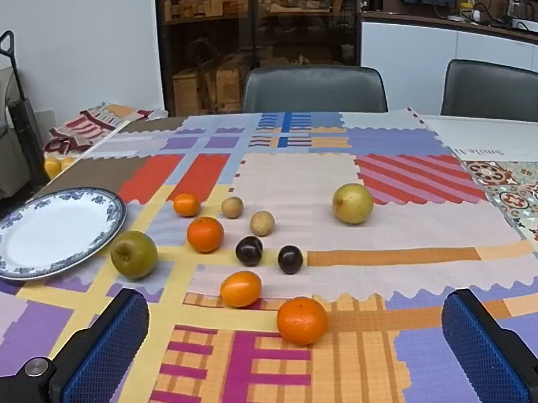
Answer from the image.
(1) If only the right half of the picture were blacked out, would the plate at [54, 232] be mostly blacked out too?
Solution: no
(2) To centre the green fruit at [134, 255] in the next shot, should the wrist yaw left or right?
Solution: left
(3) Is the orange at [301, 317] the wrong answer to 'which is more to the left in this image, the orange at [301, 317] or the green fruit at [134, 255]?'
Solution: yes
